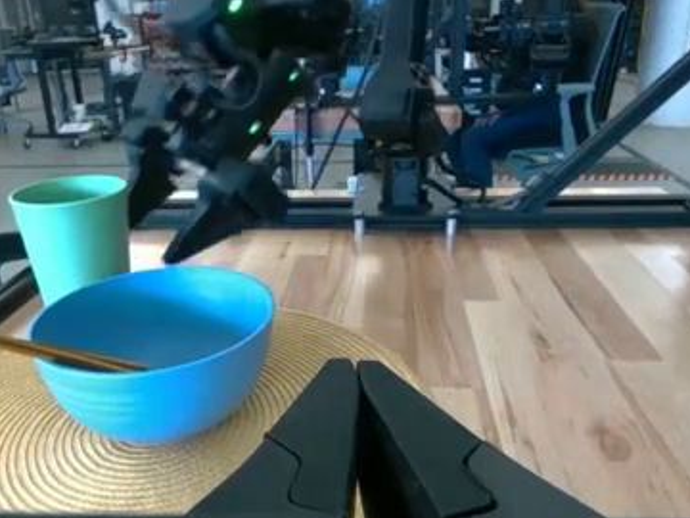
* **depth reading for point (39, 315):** 389 mm
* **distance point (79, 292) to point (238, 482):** 401 mm
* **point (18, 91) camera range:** 5006 mm
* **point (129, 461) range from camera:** 367 mm
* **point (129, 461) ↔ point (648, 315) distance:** 448 mm
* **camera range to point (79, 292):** 422 mm
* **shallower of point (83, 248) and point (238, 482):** point (238, 482)
